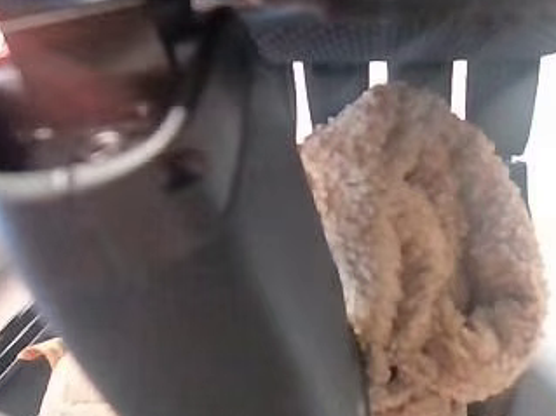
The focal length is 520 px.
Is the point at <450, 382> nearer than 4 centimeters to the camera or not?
no
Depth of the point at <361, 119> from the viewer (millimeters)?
85
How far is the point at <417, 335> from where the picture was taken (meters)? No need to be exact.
0.08
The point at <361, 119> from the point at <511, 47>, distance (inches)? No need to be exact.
1
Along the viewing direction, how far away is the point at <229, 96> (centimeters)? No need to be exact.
6
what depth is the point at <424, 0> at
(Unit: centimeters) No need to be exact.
5
